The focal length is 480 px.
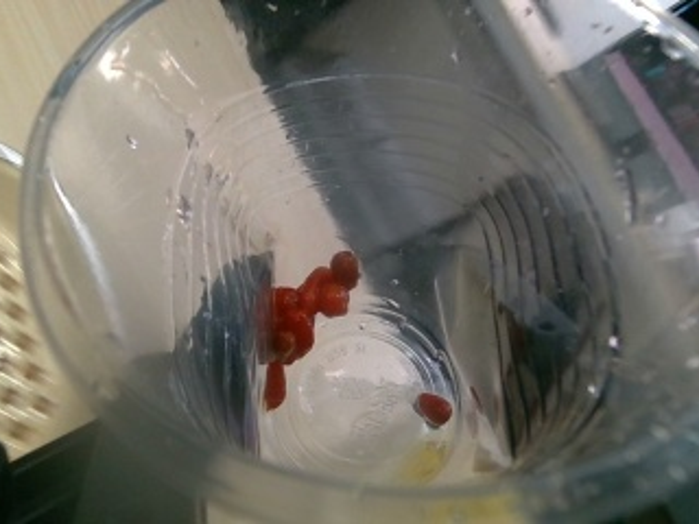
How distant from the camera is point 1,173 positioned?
0.17 metres

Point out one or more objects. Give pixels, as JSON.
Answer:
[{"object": "clear plastic cup", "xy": [385, 271]}]

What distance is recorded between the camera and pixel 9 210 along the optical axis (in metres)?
0.18

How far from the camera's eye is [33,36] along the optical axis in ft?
1.12

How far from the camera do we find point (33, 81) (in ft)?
1.08

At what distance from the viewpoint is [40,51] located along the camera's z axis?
34.2cm

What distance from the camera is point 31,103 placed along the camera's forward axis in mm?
322

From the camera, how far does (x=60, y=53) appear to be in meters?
0.35
